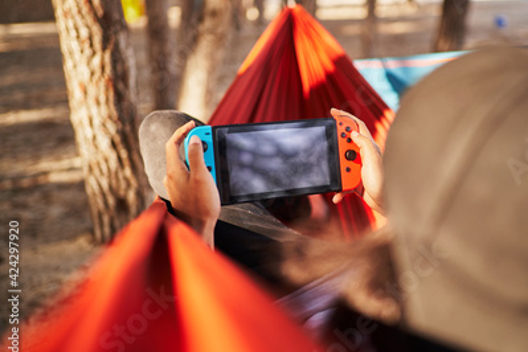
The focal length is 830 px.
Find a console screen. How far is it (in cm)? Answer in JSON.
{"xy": [277, 160], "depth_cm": 113.9}
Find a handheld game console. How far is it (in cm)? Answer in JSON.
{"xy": [281, 158], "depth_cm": 113.6}
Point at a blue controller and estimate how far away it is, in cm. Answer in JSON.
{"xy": [205, 146], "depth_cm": 107.8}
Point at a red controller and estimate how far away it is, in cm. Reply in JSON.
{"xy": [348, 154], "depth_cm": 113.6}
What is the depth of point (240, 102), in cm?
155.7
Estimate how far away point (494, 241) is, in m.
0.619
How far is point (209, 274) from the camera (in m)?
0.878
